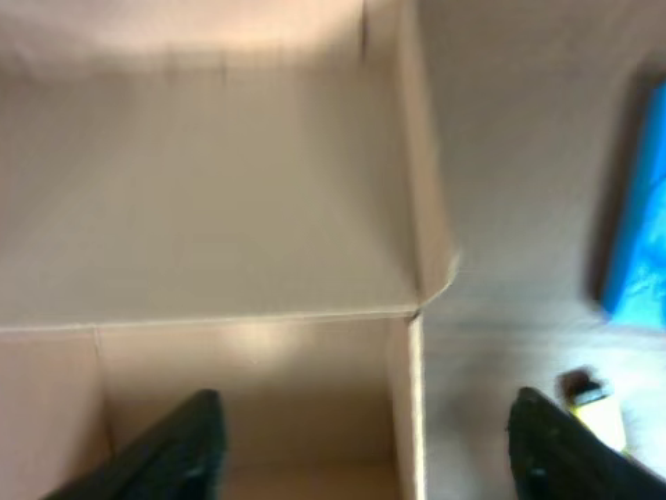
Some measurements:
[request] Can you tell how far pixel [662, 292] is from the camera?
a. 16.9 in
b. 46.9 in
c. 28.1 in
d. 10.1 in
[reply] d
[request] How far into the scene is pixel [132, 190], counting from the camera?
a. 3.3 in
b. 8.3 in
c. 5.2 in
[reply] b
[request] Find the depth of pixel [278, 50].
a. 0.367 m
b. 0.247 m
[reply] b
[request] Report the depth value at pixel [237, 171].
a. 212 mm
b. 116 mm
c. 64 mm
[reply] a
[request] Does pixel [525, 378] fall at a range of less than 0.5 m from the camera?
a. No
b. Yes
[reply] b
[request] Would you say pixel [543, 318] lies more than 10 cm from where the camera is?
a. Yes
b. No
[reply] a
